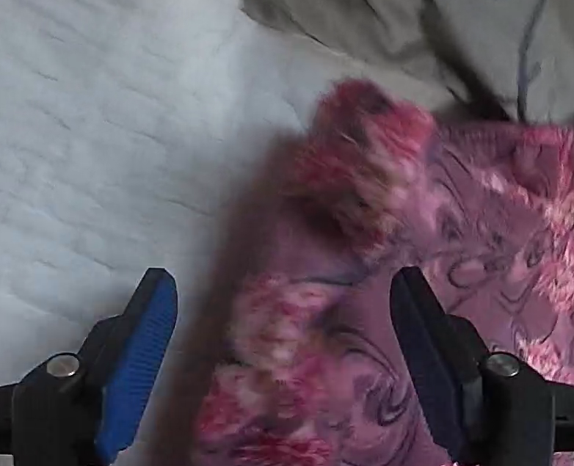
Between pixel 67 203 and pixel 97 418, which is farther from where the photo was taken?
pixel 67 203

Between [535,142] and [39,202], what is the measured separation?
7.29 inches

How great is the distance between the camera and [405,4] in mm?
157

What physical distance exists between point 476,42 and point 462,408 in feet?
0.495

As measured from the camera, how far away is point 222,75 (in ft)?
0.462

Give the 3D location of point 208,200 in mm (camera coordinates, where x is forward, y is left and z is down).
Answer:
(135, 24, -9)

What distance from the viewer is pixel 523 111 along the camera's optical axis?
18.0cm

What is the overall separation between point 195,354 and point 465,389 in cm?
8.0

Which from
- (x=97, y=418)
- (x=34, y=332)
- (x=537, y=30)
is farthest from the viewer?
(x=537, y=30)

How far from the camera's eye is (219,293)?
0.134m

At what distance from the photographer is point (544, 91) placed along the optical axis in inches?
6.92

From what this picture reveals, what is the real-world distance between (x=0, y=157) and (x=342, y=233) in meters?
0.102

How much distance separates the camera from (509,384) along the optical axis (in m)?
0.073

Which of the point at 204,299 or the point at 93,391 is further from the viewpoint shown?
the point at 204,299

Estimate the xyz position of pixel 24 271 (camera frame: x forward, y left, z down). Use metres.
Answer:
(0.110, 0.072, 0.013)

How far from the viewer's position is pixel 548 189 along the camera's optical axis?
176 mm

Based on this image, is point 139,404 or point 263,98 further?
point 263,98

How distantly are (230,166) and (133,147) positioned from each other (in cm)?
3.1

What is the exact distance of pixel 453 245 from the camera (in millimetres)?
154

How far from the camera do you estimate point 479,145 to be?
166 mm

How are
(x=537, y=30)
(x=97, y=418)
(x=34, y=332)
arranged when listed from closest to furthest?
1. (x=97, y=418)
2. (x=34, y=332)
3. (x=537, y=30)

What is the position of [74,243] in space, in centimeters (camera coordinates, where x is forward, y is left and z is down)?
(11.7, 5.9, 0.4)

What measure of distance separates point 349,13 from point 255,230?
0.291 ft
